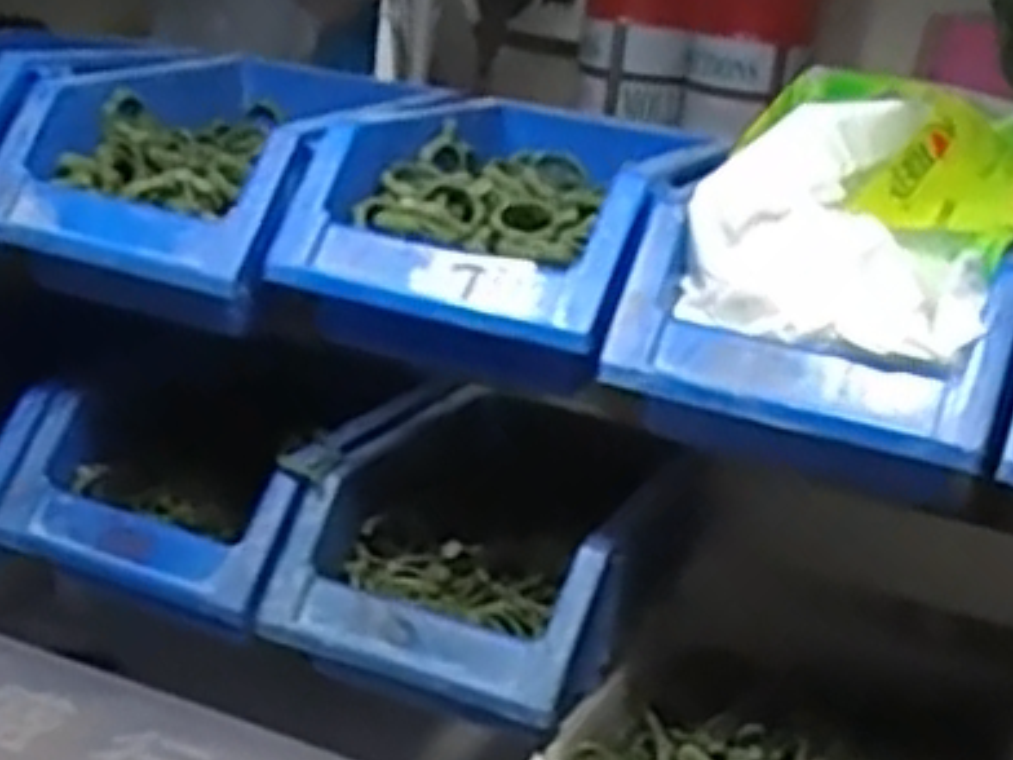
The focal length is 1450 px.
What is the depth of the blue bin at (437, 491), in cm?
60.8
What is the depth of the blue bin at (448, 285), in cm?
56.4
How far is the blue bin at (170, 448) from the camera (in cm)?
63.3
